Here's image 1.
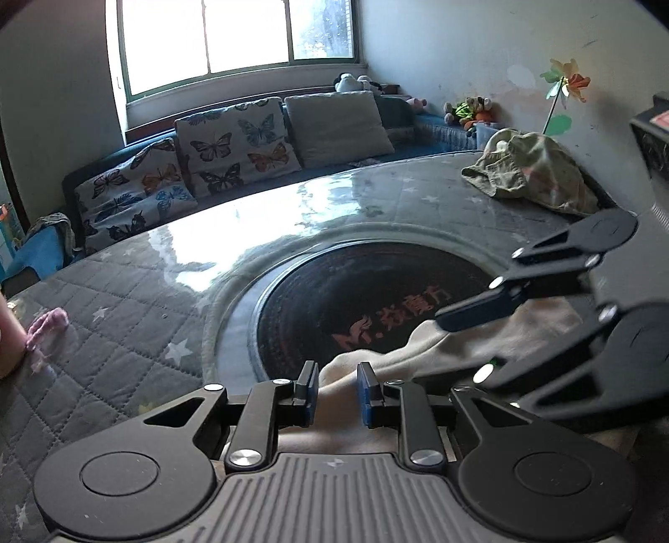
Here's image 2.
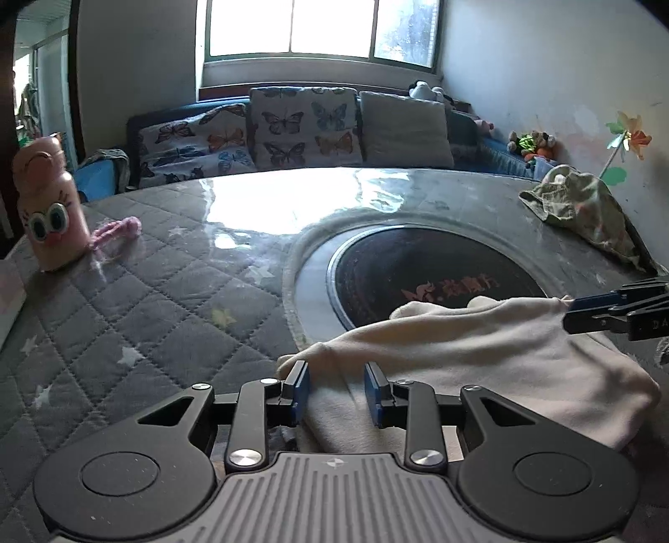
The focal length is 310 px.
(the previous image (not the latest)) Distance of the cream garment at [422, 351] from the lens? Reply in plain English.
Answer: From the lens, the cream garment at [422, 351] is about 19.7 centimeters away.
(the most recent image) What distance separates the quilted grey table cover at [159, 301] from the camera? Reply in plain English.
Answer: The range from the camera to the quilted grey table cover at [159, 301] is 23.4 centimeters.
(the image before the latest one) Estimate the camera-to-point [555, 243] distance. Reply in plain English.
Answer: The depth of point [555, 243] is 15.4 centimeters.
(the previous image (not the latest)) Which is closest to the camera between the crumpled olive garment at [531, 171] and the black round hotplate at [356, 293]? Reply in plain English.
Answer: Weighing the crumpled olive garment at [531, 171] against the black round hotplate at [356, 293] for camera distance, the nearer is the black round hotplate.
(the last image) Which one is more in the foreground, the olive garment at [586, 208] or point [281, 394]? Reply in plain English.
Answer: Between point [281, 394] and the olive garment at [586, 208], the nearer to the camera turns out to be point [281, 394].
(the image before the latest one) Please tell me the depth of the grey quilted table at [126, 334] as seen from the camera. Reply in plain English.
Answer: Looking through the camera, the grey quilted table at [126, 334] is about 24.4 centimeters away.
